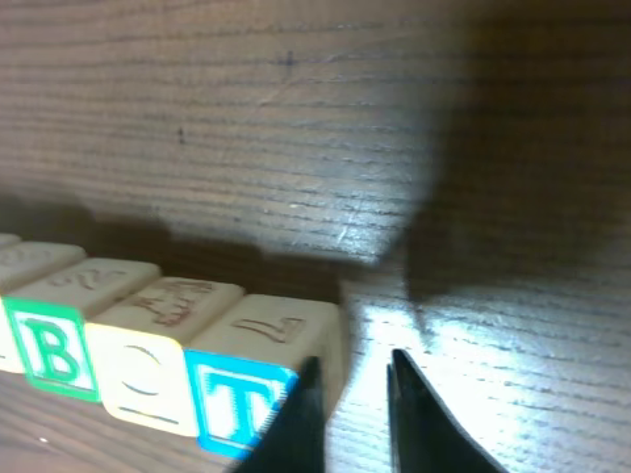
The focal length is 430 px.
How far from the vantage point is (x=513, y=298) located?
0.099 m

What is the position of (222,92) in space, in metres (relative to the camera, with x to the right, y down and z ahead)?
(-0.024, -0.037, 0.111)

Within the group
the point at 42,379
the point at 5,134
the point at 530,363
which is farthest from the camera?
the point at 5,134

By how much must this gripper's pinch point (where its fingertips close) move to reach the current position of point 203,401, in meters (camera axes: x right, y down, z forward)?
(-0.033, 0.004, 0.007)

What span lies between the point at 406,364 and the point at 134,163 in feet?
0.316

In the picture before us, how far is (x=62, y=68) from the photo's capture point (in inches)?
5.03

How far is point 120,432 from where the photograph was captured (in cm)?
17.6

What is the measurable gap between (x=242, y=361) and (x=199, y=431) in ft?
0.086

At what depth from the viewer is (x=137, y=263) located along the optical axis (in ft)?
0.456

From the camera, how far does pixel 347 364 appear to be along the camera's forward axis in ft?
0.402

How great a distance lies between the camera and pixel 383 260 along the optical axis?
108 mm

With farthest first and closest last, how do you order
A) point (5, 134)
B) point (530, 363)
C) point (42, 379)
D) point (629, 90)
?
point (5, 134)
point (42, 379)
point (530, 363)
point (629, 90)

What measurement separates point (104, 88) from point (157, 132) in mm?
20

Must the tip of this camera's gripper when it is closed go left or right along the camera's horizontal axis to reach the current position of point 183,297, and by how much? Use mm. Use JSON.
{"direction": "left", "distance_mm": 42}

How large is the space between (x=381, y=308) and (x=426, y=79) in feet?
0.190

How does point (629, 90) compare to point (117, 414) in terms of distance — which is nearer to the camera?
point (629, 90)

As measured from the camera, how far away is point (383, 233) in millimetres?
106

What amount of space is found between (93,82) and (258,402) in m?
0.100

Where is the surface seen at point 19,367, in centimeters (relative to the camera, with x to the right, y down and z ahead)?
(-8.5, 3.8, 12.8)

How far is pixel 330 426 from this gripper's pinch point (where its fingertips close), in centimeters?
4.6

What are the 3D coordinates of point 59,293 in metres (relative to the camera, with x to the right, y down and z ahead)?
(-0.070, 0.016, 0.121)

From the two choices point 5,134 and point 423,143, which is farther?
point 5,134

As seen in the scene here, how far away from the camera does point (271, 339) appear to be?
0.335 ft

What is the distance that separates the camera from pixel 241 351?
0.098 meters

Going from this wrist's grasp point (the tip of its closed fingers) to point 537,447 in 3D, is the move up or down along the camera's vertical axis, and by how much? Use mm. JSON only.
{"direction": "down", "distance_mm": 21}

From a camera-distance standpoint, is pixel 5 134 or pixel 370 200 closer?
pixel 370 200

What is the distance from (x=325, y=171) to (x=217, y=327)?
0.047 m
